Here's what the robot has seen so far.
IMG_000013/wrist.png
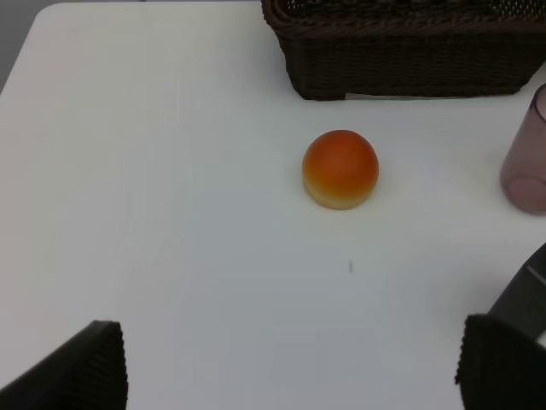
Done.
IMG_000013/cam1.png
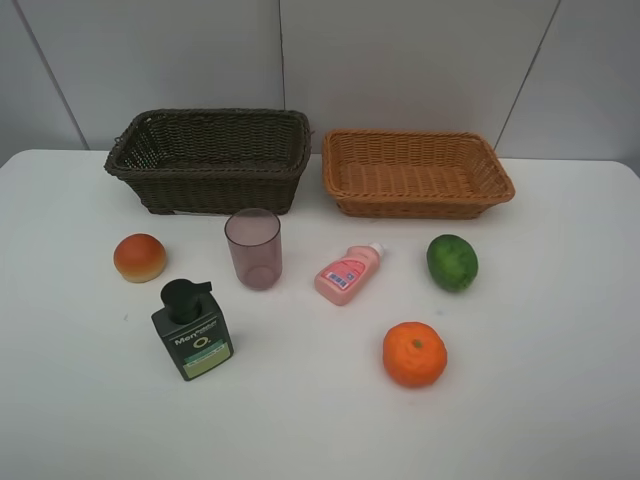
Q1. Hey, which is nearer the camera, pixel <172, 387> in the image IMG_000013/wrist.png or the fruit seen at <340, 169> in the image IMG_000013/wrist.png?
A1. pixel <172, 387> in the image IMG_000013/wrist.png

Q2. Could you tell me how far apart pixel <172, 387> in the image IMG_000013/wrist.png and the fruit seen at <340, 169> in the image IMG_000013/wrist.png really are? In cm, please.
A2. 20.9

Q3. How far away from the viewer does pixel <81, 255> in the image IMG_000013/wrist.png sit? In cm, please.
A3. 42.4

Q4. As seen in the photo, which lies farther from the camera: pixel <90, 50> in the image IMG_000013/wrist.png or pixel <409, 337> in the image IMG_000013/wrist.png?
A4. pixel <90, 50> in the image IMG_000013/wrist.png

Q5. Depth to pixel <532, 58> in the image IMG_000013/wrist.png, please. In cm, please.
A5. 47.0

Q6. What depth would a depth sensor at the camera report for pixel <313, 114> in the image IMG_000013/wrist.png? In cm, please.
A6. 51.9

